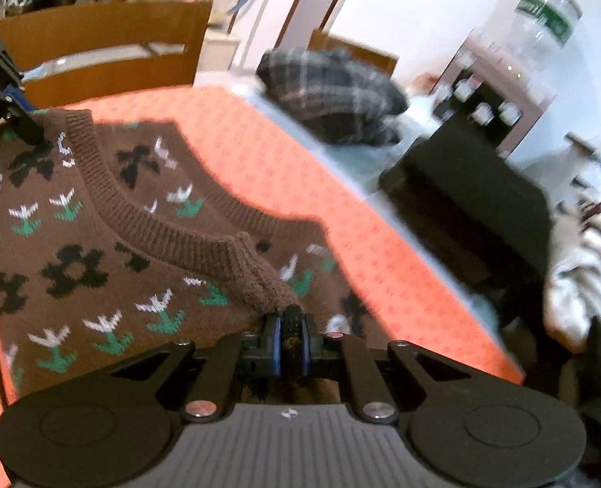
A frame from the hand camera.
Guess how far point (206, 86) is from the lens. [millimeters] Depth: 413 mm.
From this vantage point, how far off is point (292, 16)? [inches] Depth: 86.8 in.
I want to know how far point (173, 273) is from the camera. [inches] The depth is 5.9 in.
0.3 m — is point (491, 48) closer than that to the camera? No.
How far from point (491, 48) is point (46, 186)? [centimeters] approx 87.0 cm
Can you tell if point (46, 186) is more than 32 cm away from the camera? No.
